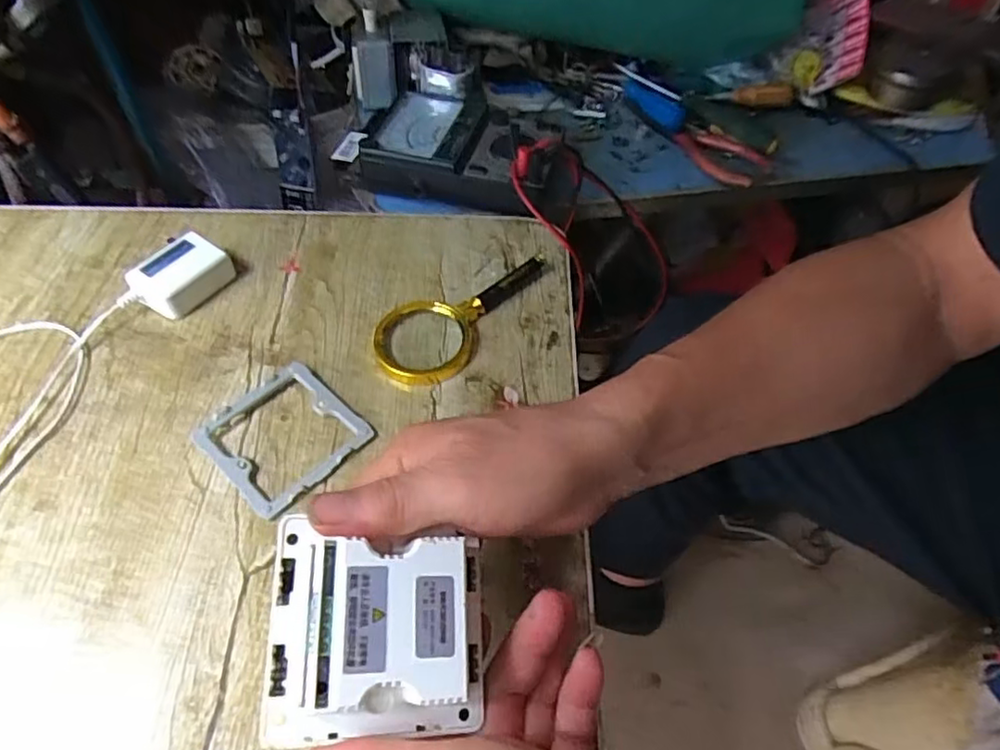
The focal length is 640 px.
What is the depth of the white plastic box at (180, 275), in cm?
47.6
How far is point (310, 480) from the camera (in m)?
0.400
